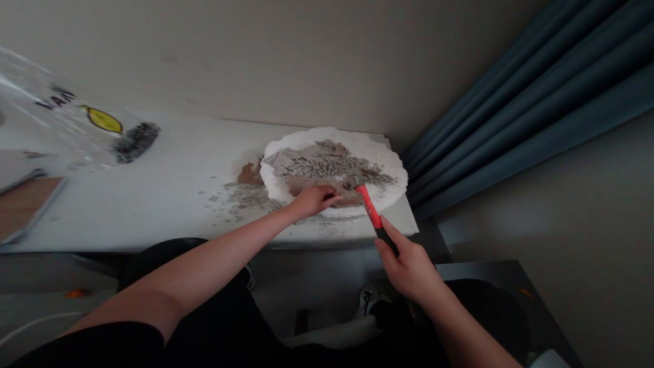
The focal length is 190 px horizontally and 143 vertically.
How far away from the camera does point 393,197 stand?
51.2cm

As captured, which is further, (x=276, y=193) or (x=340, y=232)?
(x=340, y=232)

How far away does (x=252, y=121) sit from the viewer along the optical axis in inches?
31.73

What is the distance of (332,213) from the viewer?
0.46 m

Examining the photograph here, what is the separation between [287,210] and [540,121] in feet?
2.00

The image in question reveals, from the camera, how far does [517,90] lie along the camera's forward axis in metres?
0.41

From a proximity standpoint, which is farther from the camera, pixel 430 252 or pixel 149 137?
pixel 430 252

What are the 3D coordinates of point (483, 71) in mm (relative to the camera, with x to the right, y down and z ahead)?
(451, -429, 507)

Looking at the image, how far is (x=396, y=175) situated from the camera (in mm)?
564

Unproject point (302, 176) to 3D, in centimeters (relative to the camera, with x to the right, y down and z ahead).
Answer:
(-6.4, -2.5, 51.6)

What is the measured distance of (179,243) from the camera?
1.166ft

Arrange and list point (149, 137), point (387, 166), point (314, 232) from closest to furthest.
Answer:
1. point (314, 232)
2. point (387, 166)
3. point (149, 137)

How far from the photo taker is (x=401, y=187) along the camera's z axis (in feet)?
1.77

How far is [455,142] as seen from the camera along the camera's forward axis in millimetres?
595

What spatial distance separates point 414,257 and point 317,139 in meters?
0.54

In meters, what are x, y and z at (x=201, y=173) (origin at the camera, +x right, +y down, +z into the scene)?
(-0.374, -0.041, 0.618)

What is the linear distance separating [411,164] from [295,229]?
0.68 metres

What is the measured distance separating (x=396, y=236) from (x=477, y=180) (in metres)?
0.47

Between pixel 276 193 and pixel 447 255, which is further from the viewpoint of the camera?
pixel 447 255

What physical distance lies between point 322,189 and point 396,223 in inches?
12.32

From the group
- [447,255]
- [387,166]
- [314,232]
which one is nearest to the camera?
[314,232]

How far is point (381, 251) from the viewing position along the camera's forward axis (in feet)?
0.89

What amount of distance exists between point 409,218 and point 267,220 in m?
0.44
